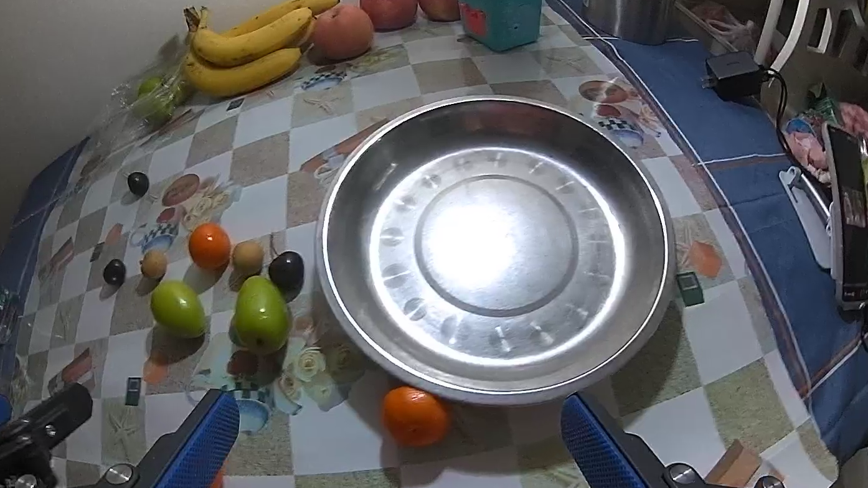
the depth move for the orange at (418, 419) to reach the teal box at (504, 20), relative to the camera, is farther
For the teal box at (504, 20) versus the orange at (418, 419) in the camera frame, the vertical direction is up.
